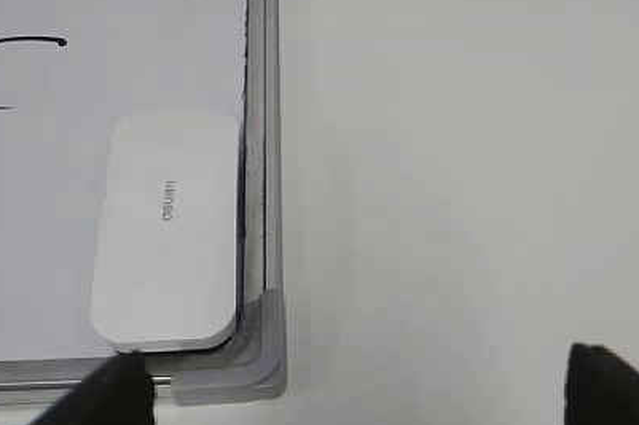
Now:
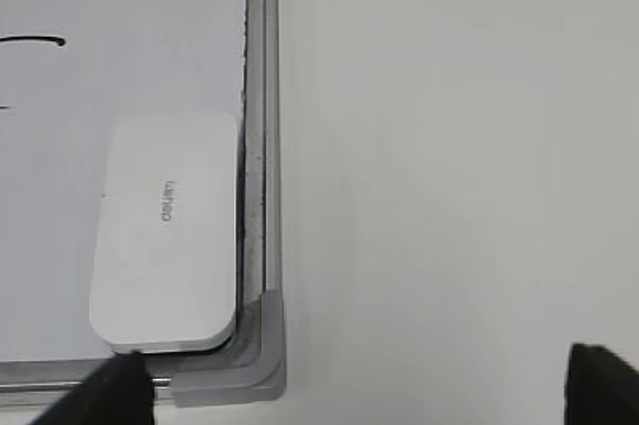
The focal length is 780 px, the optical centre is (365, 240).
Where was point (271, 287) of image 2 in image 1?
[272, 286]
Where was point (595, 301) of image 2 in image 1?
[594, 301]
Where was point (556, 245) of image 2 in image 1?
[556, 245]
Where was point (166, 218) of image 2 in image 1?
[167, 218]
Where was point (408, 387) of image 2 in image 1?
[408, 386]
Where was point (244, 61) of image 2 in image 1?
[245, 61]
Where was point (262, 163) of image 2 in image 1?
[262, 163]
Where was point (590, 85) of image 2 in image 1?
[590, 85]
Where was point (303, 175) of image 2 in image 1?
[303, 175]
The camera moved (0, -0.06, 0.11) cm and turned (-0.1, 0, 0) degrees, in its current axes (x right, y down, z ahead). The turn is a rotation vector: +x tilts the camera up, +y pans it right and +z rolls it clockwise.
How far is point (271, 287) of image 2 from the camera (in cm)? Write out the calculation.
Match in image 1: (272, 286)
Lens distortion: small
Without the rotation = (272, 286) rotated by (0.1, 0, 0) degrees = (272, 285)
Disparity in y = 285 - 287 = -2 px, too small to triangulate
Depth by eye: about 35.4 cm
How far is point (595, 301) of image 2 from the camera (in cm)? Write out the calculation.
Match in image 1: (594, 301)
Lens distortion: small
Without the rotation = (594, 301) rotated by (0.1, 0, 0) degrees = (594, 300)
Disparity in x = 594 - 595 = -1 px, too small to triangulate
Depth by eye: about 37.1 cm
